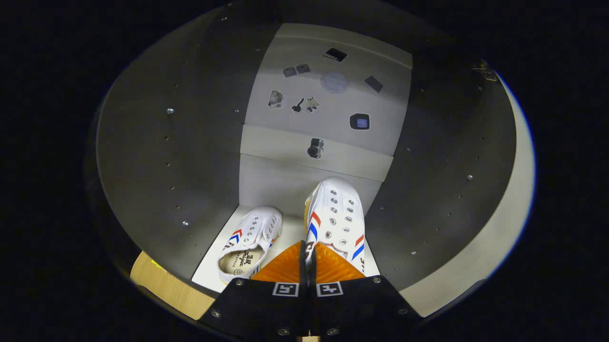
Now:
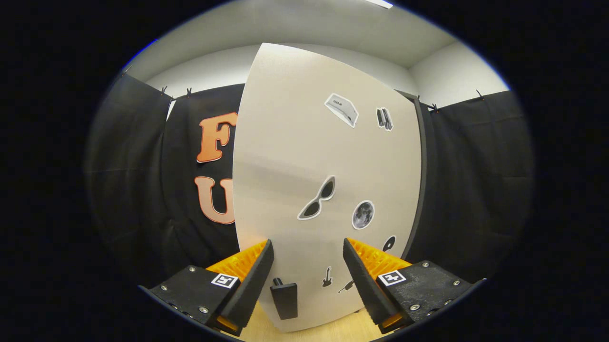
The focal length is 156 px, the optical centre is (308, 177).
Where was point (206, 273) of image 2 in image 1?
on the gripper
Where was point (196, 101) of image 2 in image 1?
out of view
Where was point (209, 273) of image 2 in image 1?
on the gripper
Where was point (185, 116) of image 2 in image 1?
out of view
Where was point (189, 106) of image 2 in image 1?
out of view
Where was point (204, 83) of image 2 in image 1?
out of view
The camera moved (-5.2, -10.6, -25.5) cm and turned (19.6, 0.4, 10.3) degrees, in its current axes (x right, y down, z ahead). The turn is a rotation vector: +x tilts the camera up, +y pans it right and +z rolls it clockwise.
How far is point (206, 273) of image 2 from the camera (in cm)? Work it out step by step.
In image 1: it moves with the camera, so can't triangulate
Depth by eye ~ 6.4 cm
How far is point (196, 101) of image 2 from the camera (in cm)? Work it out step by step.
In image 1: out of view, so can't triangulate
Depth by eye ~ 63.6 cm
